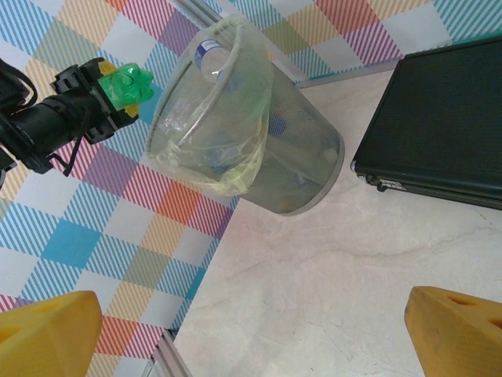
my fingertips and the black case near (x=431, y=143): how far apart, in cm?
approximately 37.7 cm
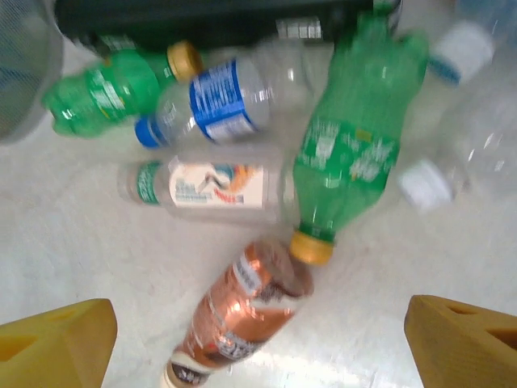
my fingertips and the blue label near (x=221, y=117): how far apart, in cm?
approximately 17.0 cm
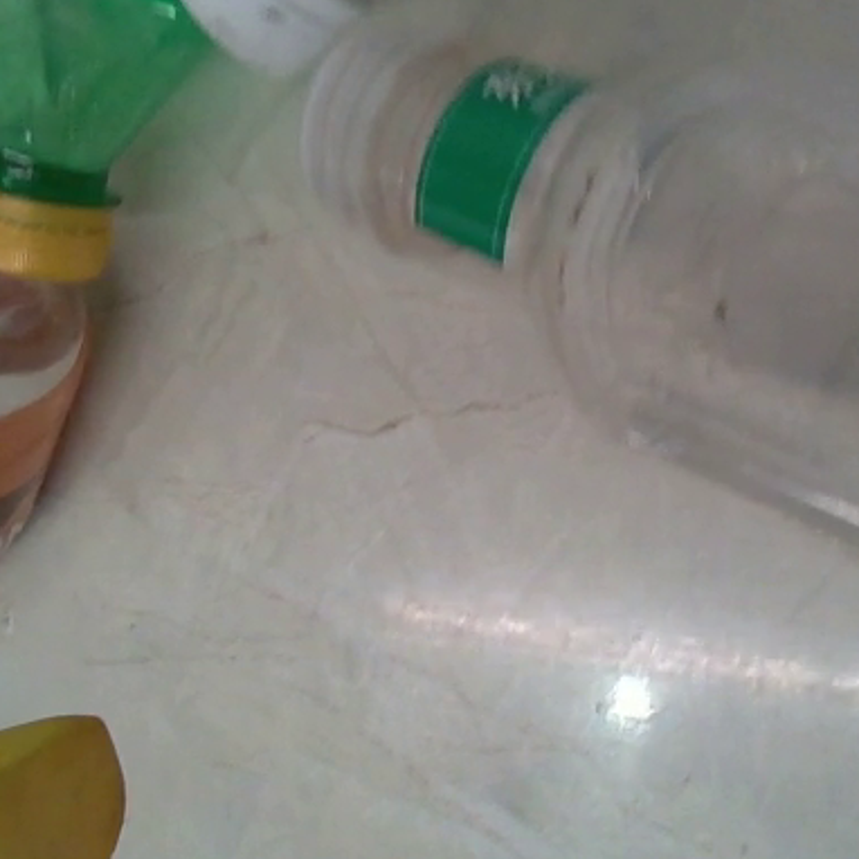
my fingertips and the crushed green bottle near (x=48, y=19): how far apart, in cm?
approximately 15.8 cm
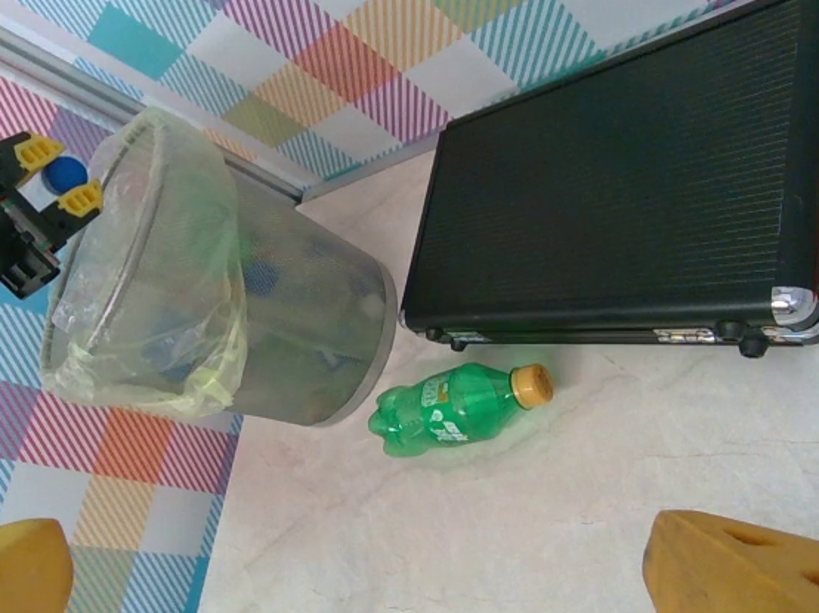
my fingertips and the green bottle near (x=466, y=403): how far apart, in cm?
approximately 35.6 cm
